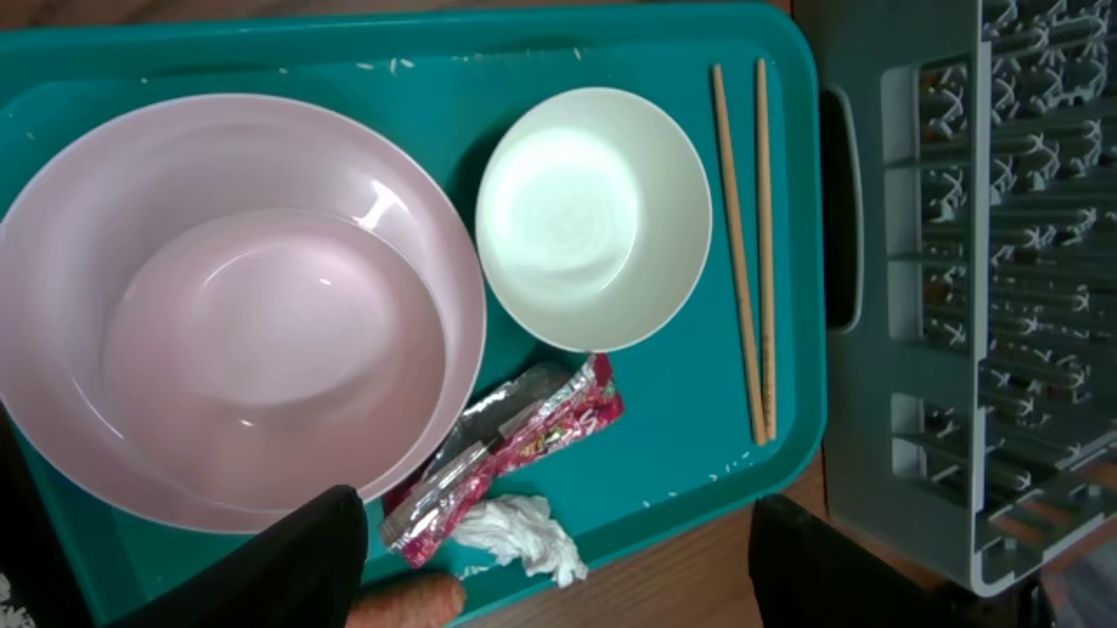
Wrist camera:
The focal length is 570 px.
**I'm curious how wide the white bowl @ (596, 217) is. In cm, please. Just the number.**
11.5

**Could you estimate how far the stick @ (719, 84) is from the camera (cm)? Just the number.**
31.7

**Find the real distance, not the image one, between the white bowl @ (596, 217) and the stick @ (719, 84). In cm, please. Just the number.**
10.4

